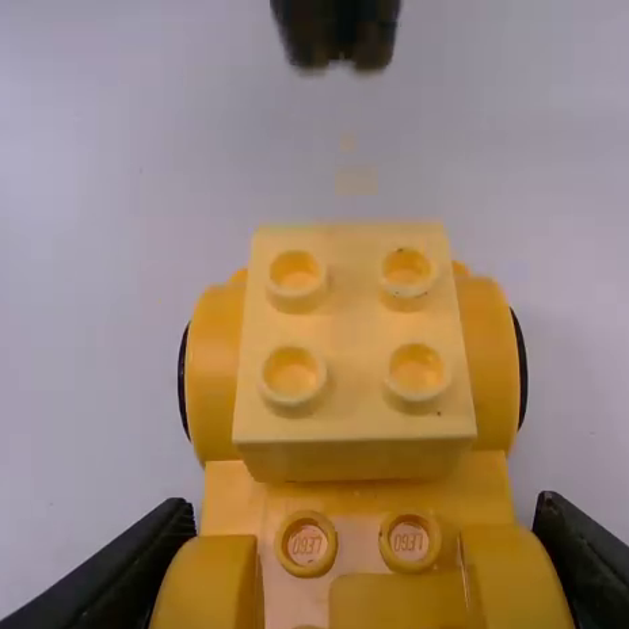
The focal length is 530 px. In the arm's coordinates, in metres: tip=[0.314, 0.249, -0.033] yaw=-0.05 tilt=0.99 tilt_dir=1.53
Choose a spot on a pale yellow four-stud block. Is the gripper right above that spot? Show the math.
Pale yellow four-stud block: pixel (354, 346)
Going straight down, the gripper lands at: (362, 526)
Gap right in the picture ~ 0.000 m
Gap up in the picture ~ 0.019 m
Picture right, in the arm's axes = (cos(yaw), sin(yaw)) = (cos(-0.05), sin(-0.05)) = (0.999, -0.050)
Picture up, in the arm's axes = (-sin(yaw), cos(yaw)) = (0.050, 0.999)
Move = gap right * picture right + gap up * picture up = 0.000 * (0.999, -0.050) + 0.019 * (0.050, 0.999) = (0.001, 0.019) m
Target = tip + move = (0.314, 0.249) + (0.001, 0.019) = (0.315, 0.268) m
Distance to move = sqrt(0.001**2 + 0.019**2) = 0.019 m
Lined up (within 0.02 m)? 0.019 < 0.02, so yes
